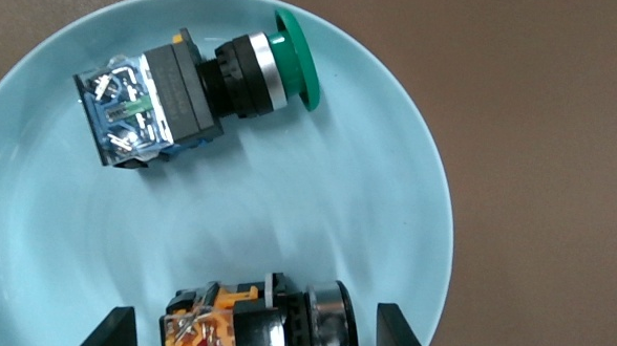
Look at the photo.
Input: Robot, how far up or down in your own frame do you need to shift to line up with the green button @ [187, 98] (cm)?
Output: Up by 8.5 centimeters.
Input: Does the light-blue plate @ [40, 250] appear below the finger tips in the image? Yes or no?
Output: No.
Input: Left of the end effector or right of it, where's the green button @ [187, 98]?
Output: Left.
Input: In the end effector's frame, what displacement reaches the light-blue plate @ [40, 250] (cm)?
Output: Left by 8.5 centimeters, up by 2.7 centimeters, back by 0.4 centimeters.
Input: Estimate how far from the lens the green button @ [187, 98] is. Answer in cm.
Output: Approximately 13.7 centimeters.
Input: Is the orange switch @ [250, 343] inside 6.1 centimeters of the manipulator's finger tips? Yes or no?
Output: Yes.
